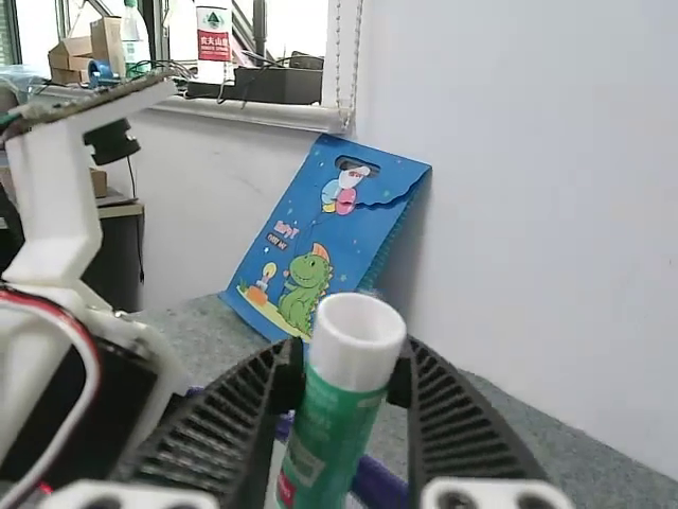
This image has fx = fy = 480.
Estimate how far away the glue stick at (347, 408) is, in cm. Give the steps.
Physical size ≈ 1.8 cm
Edge pixels: (304, 395), (376, 418)
Size in pixels = √((376 - 304)² + (418 - 395)²) = 76 px
Distance from the camera = focal length · physical size / size in pixels = 480 · 1.8 / 76 = 11.4 cm
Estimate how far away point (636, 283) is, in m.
0.405
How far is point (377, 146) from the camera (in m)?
0.583
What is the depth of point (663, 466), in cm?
41.0
